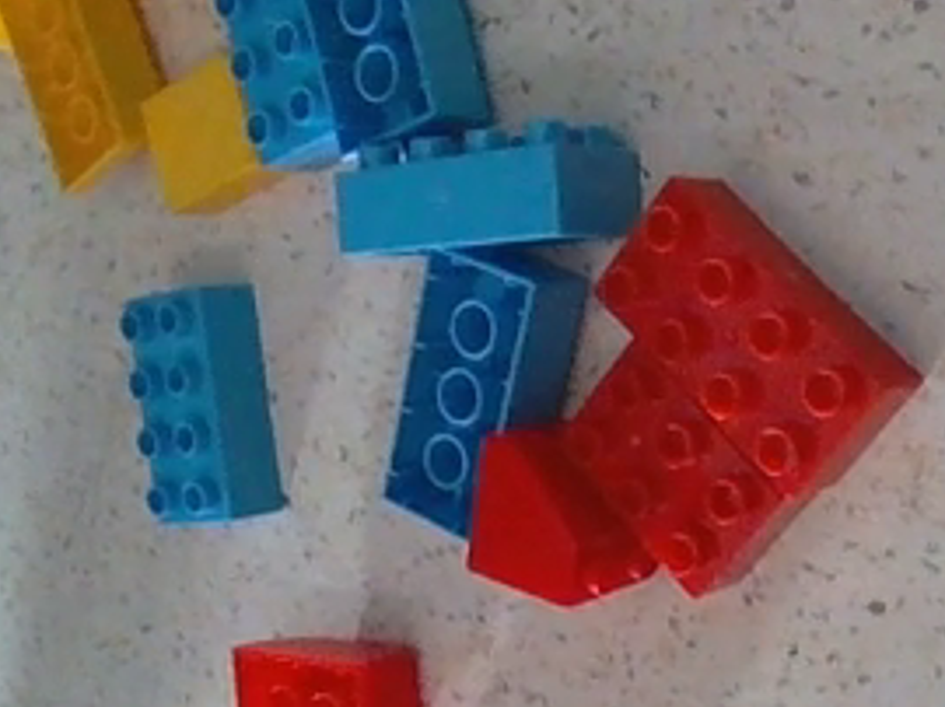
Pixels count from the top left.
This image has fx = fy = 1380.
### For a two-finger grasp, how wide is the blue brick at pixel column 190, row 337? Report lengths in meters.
About 0.036 meters across.

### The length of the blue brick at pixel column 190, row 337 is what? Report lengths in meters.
0.061 meters end to end.

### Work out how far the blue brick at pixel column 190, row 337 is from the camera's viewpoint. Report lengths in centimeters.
About 36.6 centimeters from the camera.

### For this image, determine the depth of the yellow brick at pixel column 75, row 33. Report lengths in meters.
Approximately 0.373 meters.

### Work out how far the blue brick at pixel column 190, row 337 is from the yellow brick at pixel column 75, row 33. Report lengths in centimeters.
Roughly 9.1 centimeters in a straight line.

